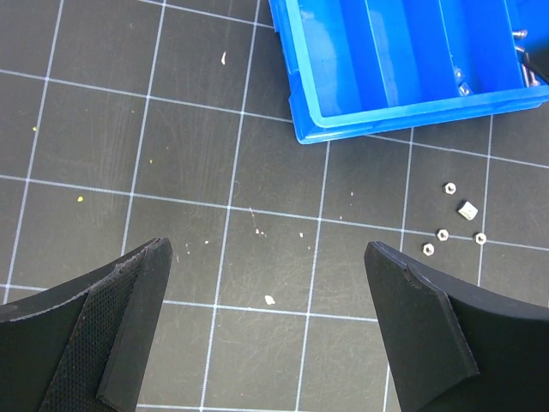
[request] How far in the gripper's pointing direction does the bright blue rectangular plastic tray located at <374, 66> lie beyond the fingertips?
[A] 25.8 cm [B] 40.5 cm [C] 63.6 cm
[reply] [A]
[request] Please report the left/right offset of the hex nut located at <449, 188> from the gripper.
[A] left: 22.2 cm [B] right: 22.2 cm
[reply] [B]
[request] Tool tip moves 40 cm along its heading. Still short of the hex nut located at <449, 188> afterwards?
[A] No [B] Yes
[reply] [A]
[request] Is the bright blue rectangular plastic tray left or right of the robot hand?
[A] right [B] left
[reply] [A]
